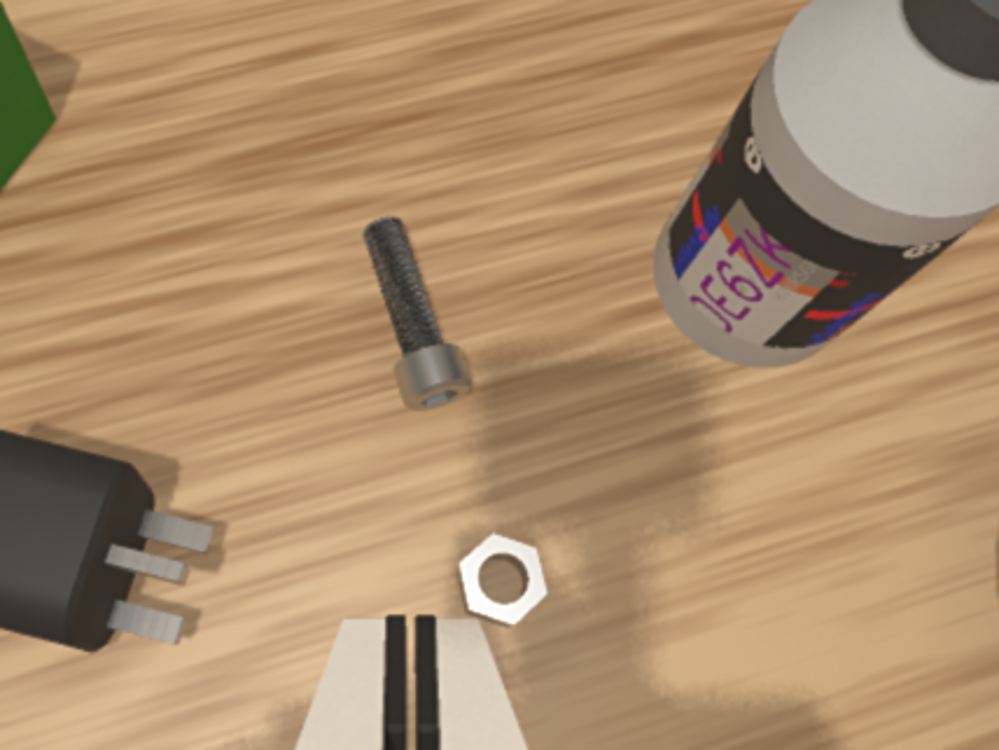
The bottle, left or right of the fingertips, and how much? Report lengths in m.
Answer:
Just about 0.09m right.
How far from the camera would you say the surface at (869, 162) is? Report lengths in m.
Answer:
Roughly 0.19m.
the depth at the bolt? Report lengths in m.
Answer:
Approximately 0.26m.
